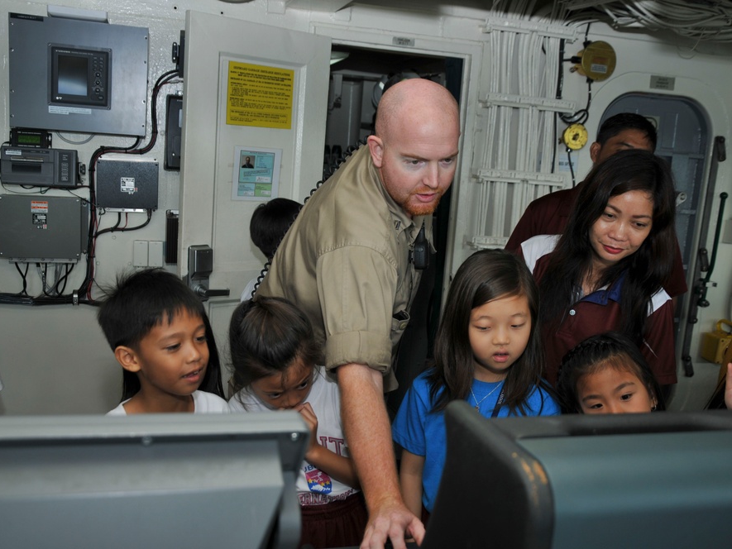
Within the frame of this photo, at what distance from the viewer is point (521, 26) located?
3797 millimetres

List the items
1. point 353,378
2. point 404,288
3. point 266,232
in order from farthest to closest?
point 266,232 > point 404,288 > point 353,378

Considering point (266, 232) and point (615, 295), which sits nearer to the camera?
point (615, 295)

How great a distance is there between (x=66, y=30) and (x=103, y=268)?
1260mm

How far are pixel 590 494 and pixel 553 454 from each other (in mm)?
42

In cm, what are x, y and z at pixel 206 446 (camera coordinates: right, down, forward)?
(-14, 15, 57)

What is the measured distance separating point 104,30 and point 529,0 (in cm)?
236

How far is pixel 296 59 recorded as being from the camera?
11.1 ft

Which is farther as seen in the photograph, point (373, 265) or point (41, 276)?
point (41, 276)

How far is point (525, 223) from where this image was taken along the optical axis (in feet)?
9.19

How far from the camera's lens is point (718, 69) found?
4276 mm

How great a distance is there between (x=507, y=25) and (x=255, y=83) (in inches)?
60.6

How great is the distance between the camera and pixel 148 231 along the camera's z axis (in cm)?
363

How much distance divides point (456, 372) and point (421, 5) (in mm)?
2713

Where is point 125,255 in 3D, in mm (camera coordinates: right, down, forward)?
(-1352, -104, 3629)

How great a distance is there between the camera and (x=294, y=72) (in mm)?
3413

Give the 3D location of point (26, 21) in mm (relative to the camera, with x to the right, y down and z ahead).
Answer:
(-1717, -1279, 3261)

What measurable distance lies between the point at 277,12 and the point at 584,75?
6.16ft

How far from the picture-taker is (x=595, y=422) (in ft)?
2.10

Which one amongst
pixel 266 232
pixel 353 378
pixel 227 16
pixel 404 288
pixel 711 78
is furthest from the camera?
pixel 711 78

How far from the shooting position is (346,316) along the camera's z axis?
4.92ft

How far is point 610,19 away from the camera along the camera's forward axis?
3.93m

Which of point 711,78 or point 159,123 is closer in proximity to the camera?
point 159,123
